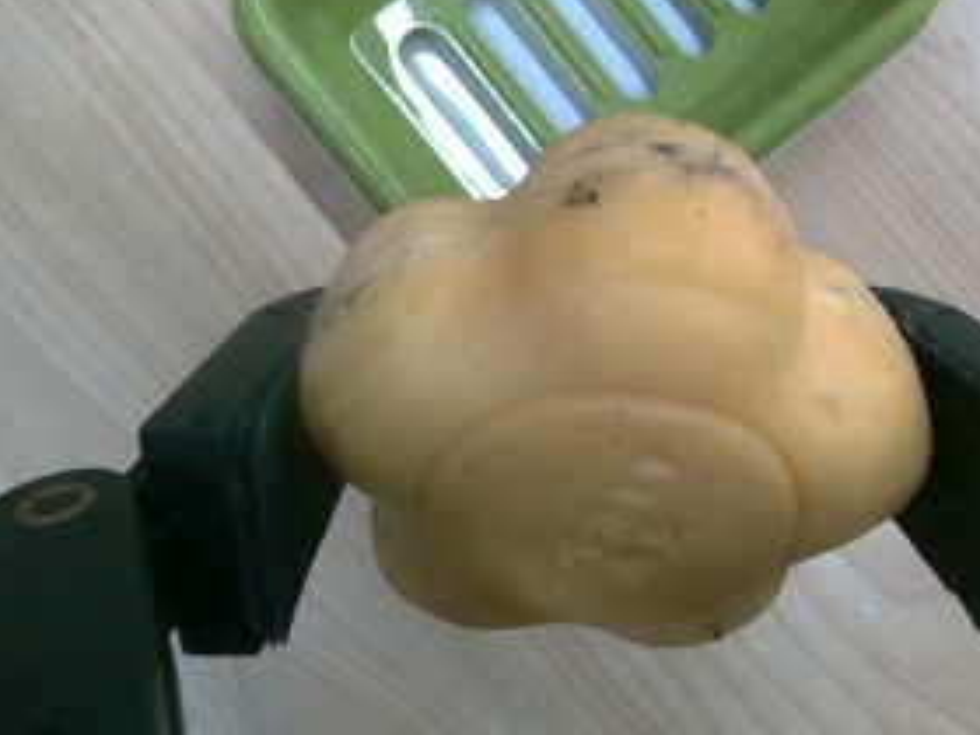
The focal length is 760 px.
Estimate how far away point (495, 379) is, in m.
0.064
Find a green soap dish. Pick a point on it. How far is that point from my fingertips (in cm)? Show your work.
Where the fingertips would meet: pixel (618, 358), depth ~ 11.2 cm
Green soap dish: pixel (460, 22), depth ~ 16.8 cm
Forward = object depth - fingertip depth = 16.8 - 11.2 = 5.6 cm
Right of the fingertips ~ -3.1 cm
Down from the fingertips ~ -7.1 cm
Total distance = sqrt(forward**2 + right**2 + down**2) = sqrt(5.6**2 + (-3.1)**2 + (-7.1)**2) = 9.6 cm
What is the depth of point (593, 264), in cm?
6.1
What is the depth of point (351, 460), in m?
0.068
